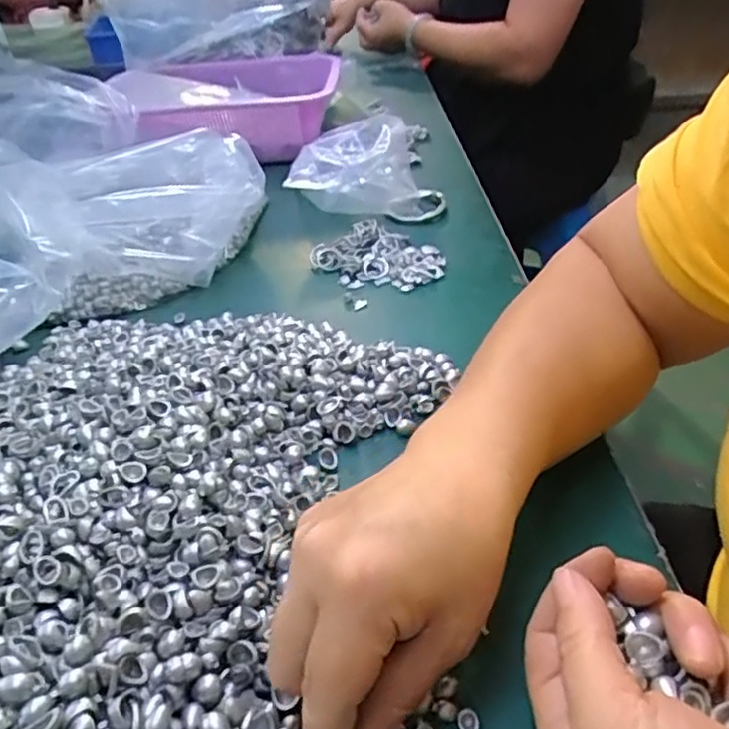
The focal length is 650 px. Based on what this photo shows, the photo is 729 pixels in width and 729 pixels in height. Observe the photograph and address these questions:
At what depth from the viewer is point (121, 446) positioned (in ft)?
1.043

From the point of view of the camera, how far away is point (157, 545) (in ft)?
0.937

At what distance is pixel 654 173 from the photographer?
299 millimetres

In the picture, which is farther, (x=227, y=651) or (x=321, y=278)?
(x=321, y=278)

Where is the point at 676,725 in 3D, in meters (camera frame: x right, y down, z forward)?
(0.085, 0.098, 0.177)

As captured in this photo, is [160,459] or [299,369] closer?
[160,459]

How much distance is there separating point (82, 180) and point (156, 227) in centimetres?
10.2

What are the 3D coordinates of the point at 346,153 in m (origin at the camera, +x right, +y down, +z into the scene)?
(-0.017, -0.192, 0.591)

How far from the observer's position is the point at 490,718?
0.797ft

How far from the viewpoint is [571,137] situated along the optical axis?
3.489 ft

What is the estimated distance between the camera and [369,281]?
1.712 feet

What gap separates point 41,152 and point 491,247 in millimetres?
465

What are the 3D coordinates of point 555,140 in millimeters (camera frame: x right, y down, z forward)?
(310, -364, 1055)

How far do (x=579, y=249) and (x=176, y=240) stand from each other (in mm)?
309

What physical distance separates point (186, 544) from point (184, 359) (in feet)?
0.473

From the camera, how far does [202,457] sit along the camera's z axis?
326 millimetres

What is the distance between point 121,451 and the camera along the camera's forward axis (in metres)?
0.317

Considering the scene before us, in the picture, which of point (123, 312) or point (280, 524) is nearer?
point (280, 524)

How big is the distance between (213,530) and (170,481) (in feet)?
0.117

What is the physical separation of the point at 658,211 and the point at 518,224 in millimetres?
883

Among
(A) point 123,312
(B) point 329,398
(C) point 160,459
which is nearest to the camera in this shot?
(C) point 160,459

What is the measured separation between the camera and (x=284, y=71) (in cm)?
83.2

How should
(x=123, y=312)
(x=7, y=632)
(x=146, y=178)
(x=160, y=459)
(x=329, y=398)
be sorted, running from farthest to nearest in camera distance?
(x=146, y=178)
(x=123, y=312)
(x=329, y=398)
(x=160, y=459)
(x=7, y=632)
